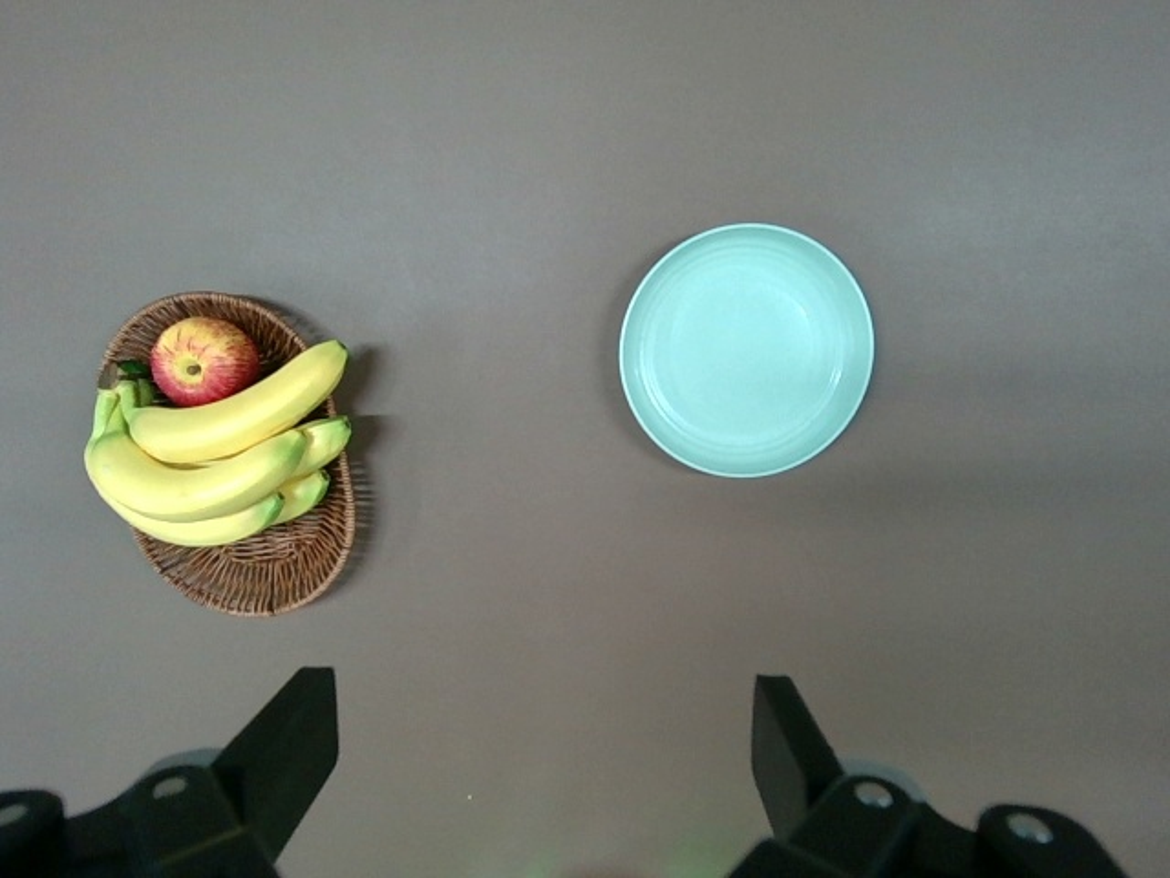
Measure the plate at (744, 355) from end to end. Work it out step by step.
True span ≈ 19.9 cm
Edges: (746, 224), (746, 476)
Apparent span = 476 − 224 = 252 px
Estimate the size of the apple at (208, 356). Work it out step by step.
True span ≈ 7.7 cm
Edges: (152, 376), (252, 342)
Apparent span = √((252 − 152)² + (376 − 342)²) = 106 px
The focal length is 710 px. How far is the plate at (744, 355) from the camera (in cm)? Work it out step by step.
Depth = focal length × true span ÷ apparent span = 710 × 19.9 ÷ 252 = 56.1 cm
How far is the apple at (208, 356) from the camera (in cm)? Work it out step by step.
Depth = focal length × true span ÷ apparent span = 710 × 7.7 ÷ 106 = 51.6 cm
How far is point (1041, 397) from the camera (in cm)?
57.4
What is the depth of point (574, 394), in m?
0.597
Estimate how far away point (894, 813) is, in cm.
10.0
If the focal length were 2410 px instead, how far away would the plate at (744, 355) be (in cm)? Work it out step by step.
Depth = focal length × true span ÷ apparent span = 2410 × 19.9 ÷ 252 = 190.3 cm
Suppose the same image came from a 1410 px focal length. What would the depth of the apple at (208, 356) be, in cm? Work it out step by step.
Depth = focal length × true span ÷ apparent span = 1410 × 7.7 ÷ 106 = 102.4 cm
